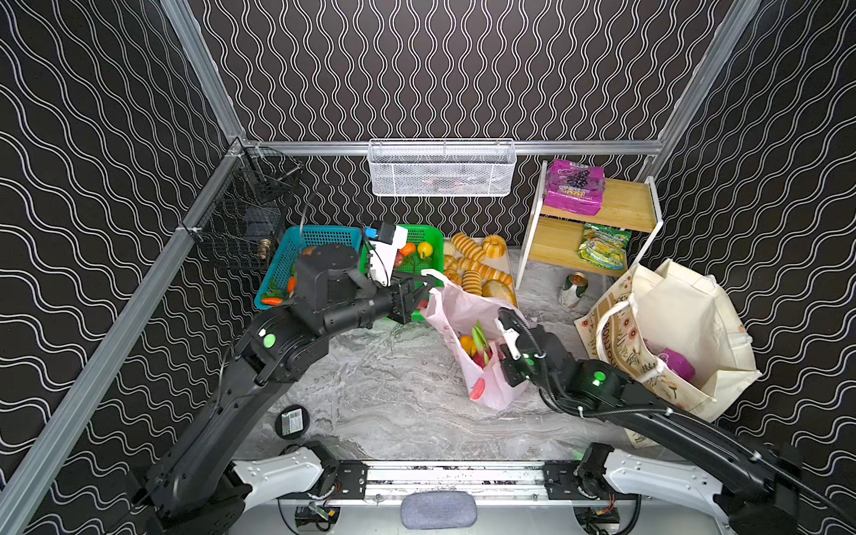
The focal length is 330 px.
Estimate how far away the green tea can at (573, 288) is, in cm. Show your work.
Physical size: about 11.5 cm
Edge pixels: (565, 305), (581, 272)
Size in the image = sqrt((581 - 565)^2 + (305 - 272)^2) = 37 px
Depth = focal length * physical size / size in the image = 330 * 11.5 / 37 = 102.6 cm
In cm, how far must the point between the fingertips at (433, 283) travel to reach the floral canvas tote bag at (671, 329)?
65.8
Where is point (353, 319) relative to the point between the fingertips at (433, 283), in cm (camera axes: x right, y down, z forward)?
-10.9, 4.9, -11.3
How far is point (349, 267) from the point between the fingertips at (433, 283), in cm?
20.3
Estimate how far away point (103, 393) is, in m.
0.517
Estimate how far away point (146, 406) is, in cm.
64.5
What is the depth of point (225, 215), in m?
0.898
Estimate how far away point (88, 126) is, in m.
0.525
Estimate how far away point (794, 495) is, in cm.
39.2
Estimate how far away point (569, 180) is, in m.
0.840
